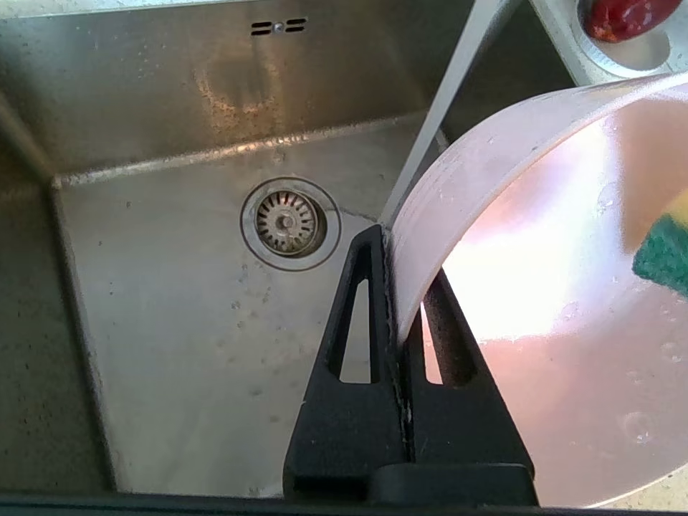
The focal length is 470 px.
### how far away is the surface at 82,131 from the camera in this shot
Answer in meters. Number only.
0.441

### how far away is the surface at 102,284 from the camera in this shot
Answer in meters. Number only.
0.473

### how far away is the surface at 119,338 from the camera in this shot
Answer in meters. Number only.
0.461

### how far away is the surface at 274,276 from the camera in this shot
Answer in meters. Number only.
0.518

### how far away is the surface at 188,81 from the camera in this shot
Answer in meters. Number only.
0.430

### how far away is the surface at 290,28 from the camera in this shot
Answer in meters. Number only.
0.413

